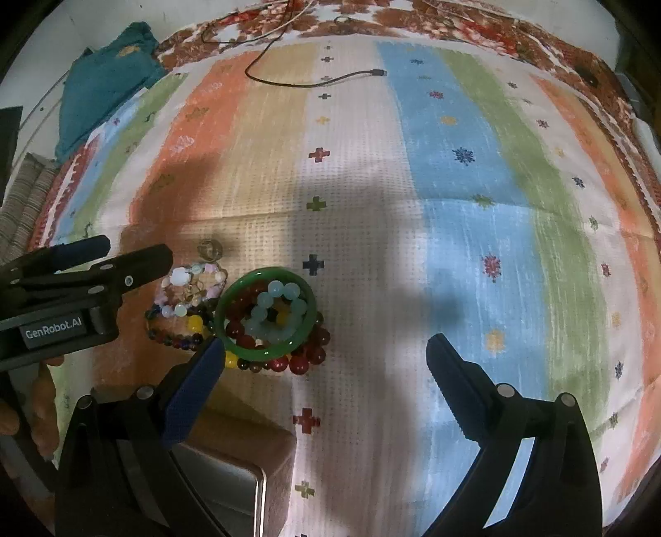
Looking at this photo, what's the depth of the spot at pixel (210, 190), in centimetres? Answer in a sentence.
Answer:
The spot at pixel (210, 190) appears at a camera distance of 22.6 cm.
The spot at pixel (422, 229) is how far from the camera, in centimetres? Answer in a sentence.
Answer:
The z-distance from the camera to the spot at pixel (422, 229) is 18.1 cm.
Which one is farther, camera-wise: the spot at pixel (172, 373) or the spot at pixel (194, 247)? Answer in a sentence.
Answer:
Comparing the spot at pixel (194, 247) and the spot at pixel (172, 373), the more distant object is the spot at pixel (194, 247).
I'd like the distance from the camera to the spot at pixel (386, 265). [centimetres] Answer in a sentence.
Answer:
The spot at pixel (386, 265) appears at a camera distance of 17.9 cm.
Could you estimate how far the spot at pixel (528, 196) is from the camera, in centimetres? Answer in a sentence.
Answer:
The distance between the lens and the spot at pixel (528, 196) is 18.4 cm.
